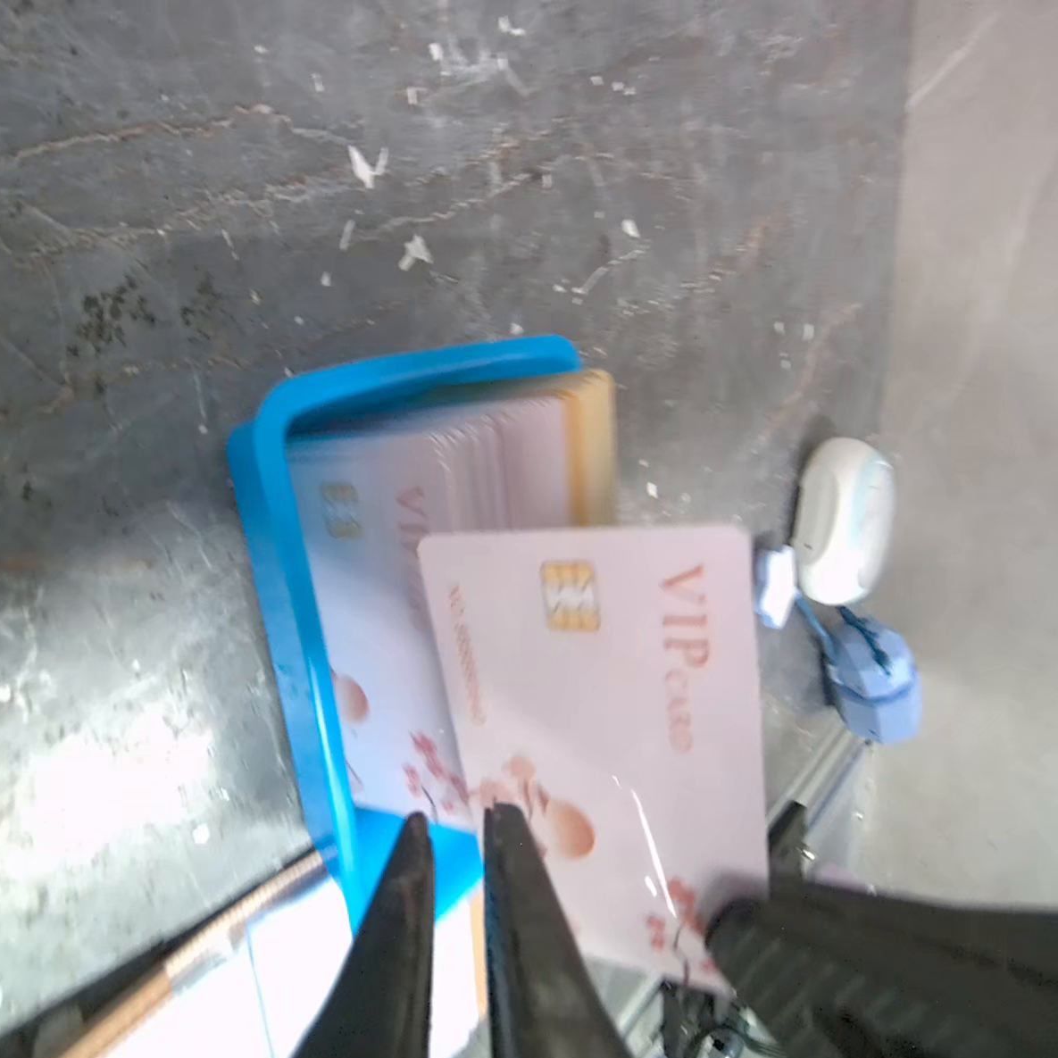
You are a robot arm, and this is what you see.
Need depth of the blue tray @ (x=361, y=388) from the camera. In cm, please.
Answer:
11.7 centimeters
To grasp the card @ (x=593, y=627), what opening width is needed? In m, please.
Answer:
0.052 meters
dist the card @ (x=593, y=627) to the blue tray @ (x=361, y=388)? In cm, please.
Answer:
6.1 centimeters
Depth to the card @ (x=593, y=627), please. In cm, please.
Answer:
9.5 centimeters
